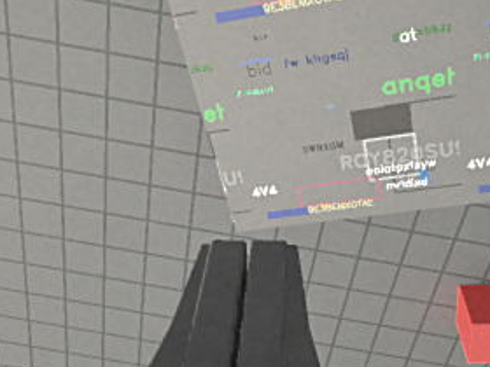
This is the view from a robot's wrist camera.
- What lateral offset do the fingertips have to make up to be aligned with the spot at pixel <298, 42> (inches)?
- 0.4 inches right.
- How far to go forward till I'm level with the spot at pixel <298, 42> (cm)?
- 8.8 centimetres.
